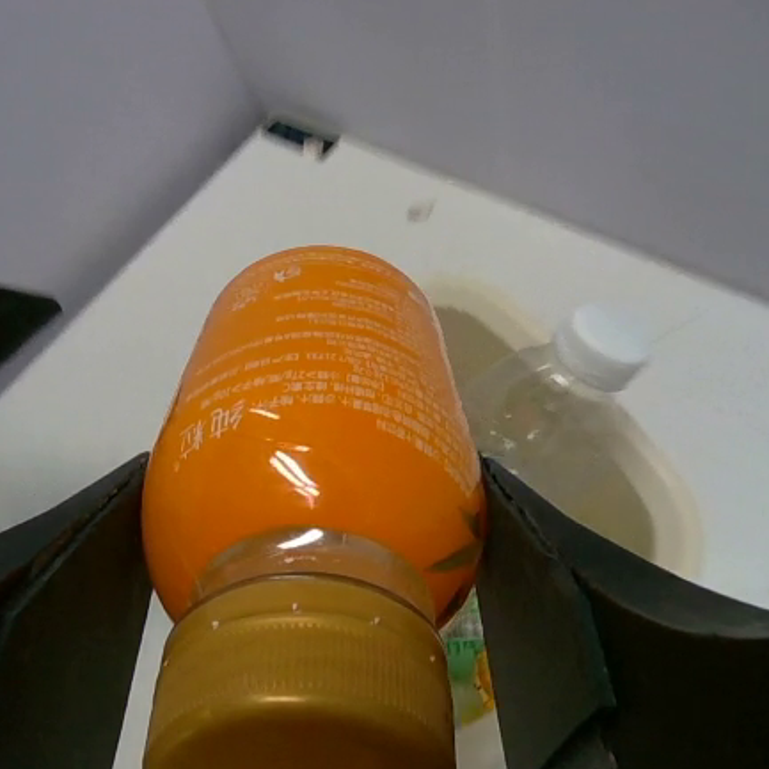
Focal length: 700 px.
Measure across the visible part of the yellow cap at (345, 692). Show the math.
Physical span: about 3.7 cm
Endpoints: (157, 692), (448, 692)
Span in the image = 448 - 157 = 291 px
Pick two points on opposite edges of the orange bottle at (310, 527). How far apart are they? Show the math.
Physical span: about 5.7 cm
Endpoints: (144, 527), (482, 527)
Span in the image = 482 - 144 = 338 px
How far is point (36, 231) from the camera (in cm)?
74.8
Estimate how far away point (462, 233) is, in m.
0.696
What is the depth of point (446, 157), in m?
0.715
